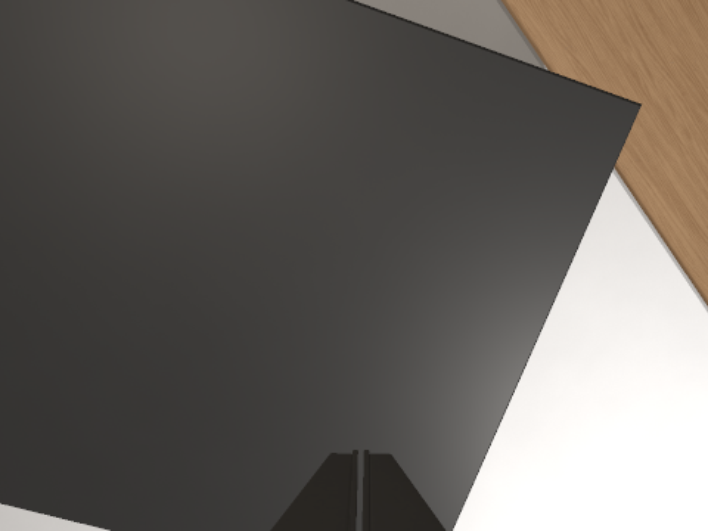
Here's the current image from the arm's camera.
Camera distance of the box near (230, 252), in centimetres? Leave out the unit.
18.3

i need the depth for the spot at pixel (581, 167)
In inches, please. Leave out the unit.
6.8

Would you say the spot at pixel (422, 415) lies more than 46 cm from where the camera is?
No.

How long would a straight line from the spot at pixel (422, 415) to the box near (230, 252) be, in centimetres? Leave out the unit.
8.4

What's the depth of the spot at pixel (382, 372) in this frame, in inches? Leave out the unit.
7.6

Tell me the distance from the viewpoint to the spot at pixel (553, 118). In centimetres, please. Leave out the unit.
16.8

